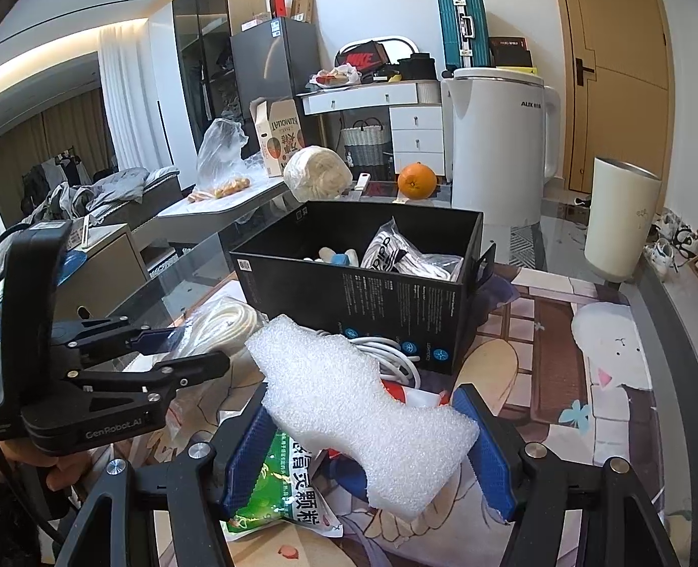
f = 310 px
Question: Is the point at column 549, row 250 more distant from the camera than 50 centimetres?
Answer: No

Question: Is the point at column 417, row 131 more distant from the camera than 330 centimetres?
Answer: No

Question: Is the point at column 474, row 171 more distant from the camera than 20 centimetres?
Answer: Yes

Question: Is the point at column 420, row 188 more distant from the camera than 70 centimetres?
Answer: No

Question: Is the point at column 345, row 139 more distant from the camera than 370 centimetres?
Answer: No

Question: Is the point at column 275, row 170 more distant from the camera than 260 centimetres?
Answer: No

